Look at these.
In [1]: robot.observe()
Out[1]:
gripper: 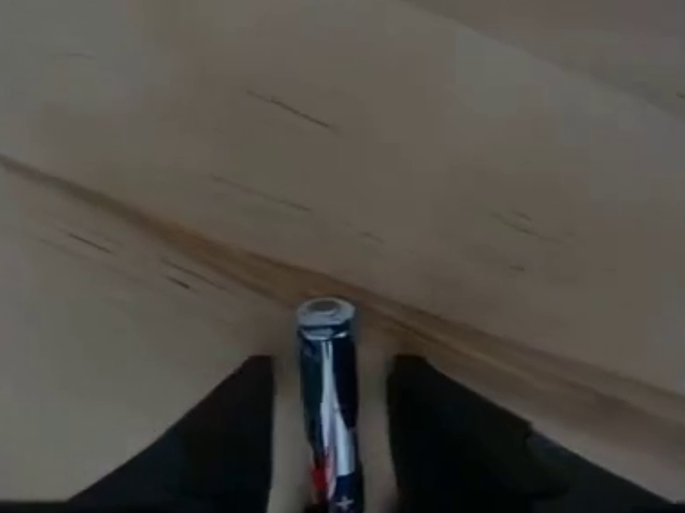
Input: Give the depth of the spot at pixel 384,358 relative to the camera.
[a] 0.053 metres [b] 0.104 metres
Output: b
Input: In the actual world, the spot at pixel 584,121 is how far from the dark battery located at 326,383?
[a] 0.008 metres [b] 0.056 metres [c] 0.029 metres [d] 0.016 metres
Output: b
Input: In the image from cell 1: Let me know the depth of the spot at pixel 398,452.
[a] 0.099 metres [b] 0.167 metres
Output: a
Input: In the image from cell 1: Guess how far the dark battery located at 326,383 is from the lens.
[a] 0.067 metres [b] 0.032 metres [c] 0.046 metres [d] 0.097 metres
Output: d
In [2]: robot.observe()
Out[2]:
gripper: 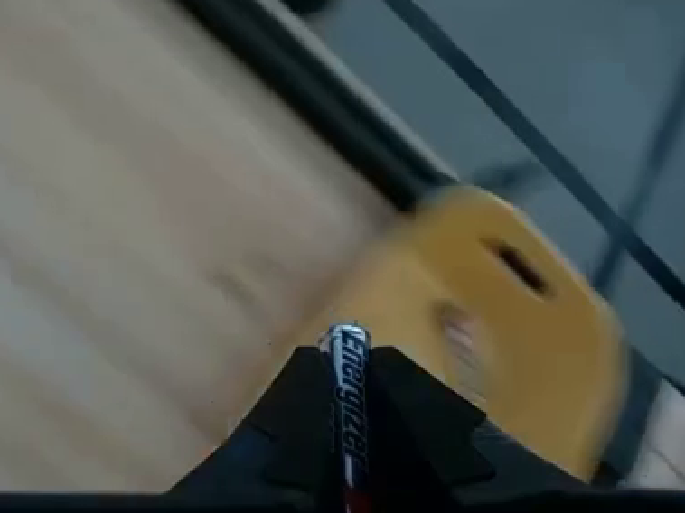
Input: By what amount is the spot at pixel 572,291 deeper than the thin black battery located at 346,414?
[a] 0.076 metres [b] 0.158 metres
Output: b
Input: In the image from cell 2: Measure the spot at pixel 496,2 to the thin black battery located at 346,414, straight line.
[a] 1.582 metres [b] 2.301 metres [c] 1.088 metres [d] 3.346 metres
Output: a
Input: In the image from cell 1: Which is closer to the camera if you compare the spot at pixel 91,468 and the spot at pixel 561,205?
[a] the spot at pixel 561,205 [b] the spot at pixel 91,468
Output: a
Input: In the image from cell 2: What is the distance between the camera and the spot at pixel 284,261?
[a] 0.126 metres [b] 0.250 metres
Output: b
